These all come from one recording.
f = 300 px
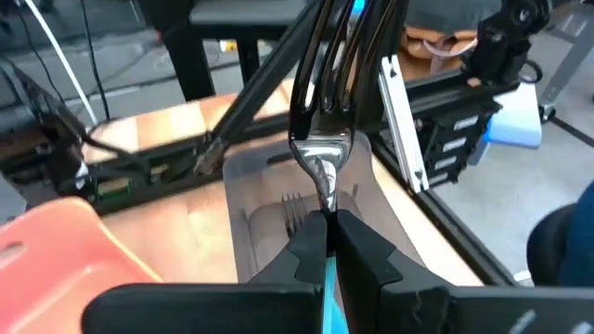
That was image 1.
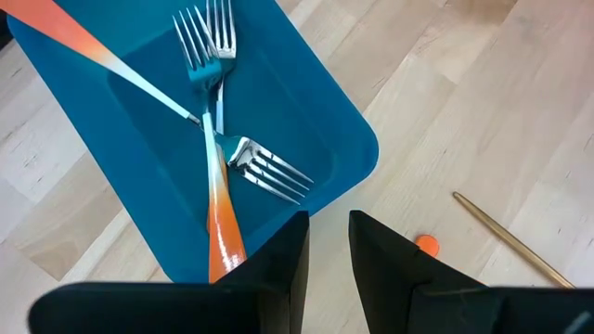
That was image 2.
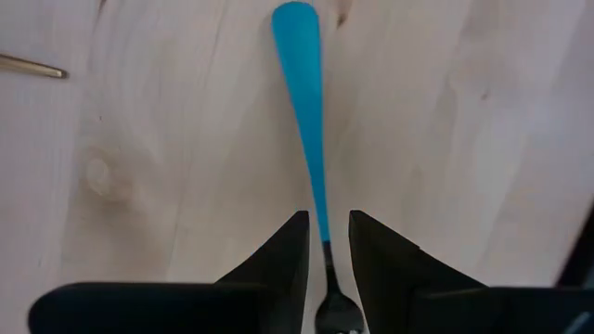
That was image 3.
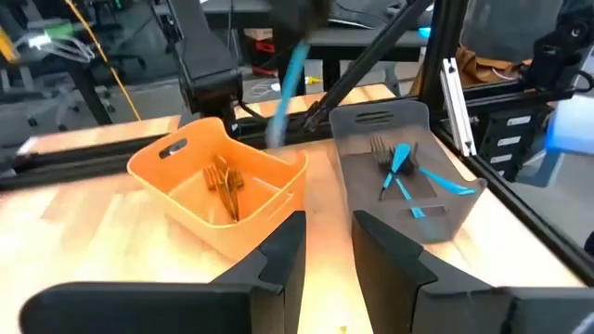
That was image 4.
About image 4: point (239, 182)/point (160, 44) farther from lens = Point (160, 44)
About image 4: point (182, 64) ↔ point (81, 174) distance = 10.0 inches
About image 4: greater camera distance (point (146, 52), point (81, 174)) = Point (146, 52)
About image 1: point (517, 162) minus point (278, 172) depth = 45.0 inches
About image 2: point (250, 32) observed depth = 9.0 inches
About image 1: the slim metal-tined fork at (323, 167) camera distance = 4.2 inches
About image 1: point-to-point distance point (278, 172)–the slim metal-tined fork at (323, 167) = 7.8 inches
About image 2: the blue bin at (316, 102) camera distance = 8.1 inches
